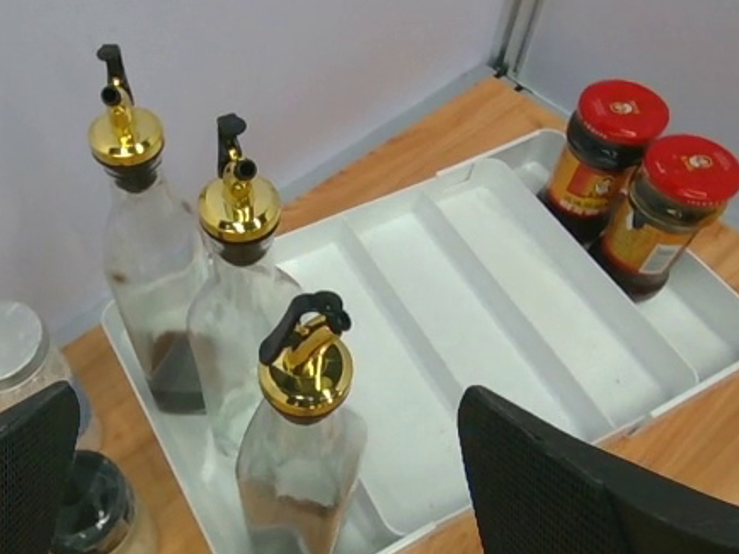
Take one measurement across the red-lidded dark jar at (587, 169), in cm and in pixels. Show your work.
Physical size ≈ 12.0 cm
Edges: (557, 219), (640, 84)
Apparent size = sqrt((640 - 557)^2 + (219 - 84)^2) = 158 px
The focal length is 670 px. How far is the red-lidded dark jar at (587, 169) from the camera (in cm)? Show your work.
Distance from the camera = focal length * physical size / apparent size = 670 * 12.0 / 158 = 50.9 cm
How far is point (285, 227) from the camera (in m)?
0.623
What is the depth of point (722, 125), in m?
0.630
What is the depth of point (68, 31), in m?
0.405
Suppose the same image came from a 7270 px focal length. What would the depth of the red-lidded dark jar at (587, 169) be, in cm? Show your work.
Distance from the camera = focal length * physical size / apparent size = 7270 * 12.0 / 158 = 552.2 cm
